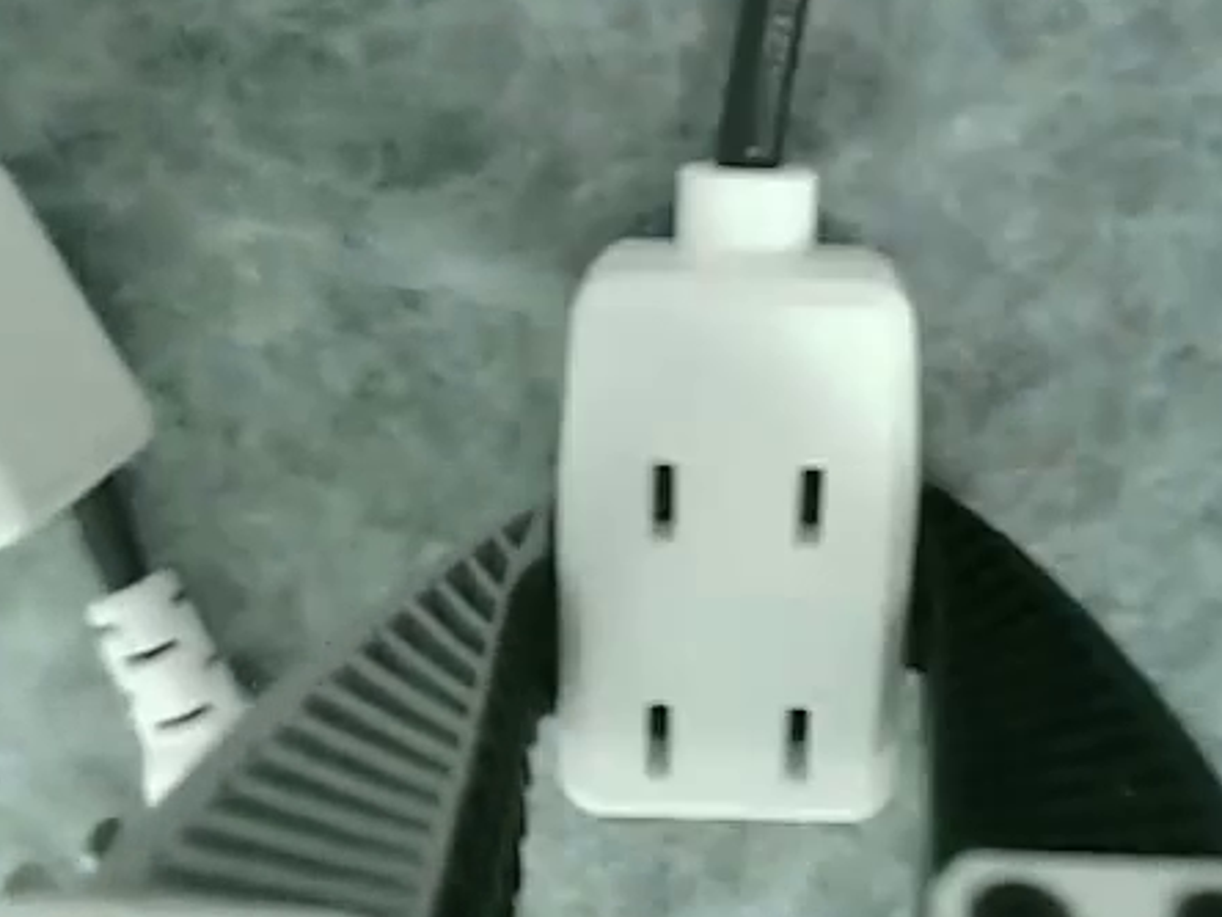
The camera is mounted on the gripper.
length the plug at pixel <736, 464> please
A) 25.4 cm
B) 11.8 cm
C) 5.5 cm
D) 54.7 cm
C
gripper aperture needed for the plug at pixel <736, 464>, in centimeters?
2.9 cm.
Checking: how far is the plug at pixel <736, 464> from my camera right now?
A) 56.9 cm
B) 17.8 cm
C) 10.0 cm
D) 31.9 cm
C
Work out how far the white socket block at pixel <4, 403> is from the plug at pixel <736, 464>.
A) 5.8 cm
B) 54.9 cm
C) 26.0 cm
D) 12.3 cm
A
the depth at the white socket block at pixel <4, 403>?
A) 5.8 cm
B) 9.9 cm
B
